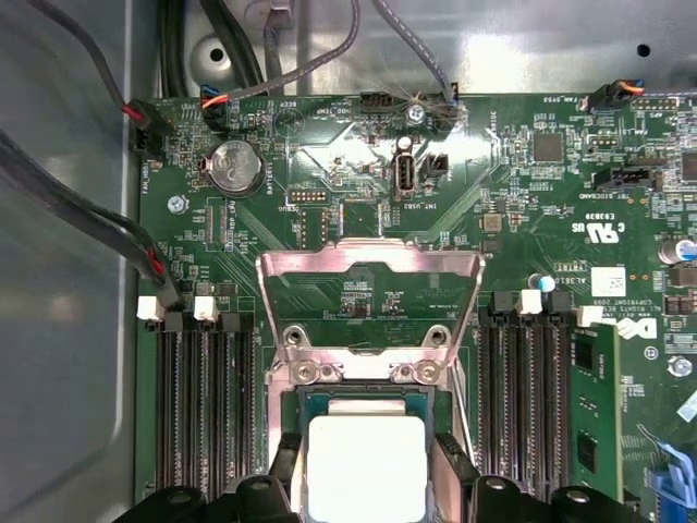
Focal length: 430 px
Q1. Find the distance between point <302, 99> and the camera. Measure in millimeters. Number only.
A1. 173

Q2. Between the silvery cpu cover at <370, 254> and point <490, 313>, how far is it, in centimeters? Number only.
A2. 5.0

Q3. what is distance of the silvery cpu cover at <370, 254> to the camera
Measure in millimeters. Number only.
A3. 168

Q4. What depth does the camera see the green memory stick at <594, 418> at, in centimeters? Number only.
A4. 14.5

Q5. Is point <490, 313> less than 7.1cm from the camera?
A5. no

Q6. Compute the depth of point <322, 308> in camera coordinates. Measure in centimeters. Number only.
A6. 16.8

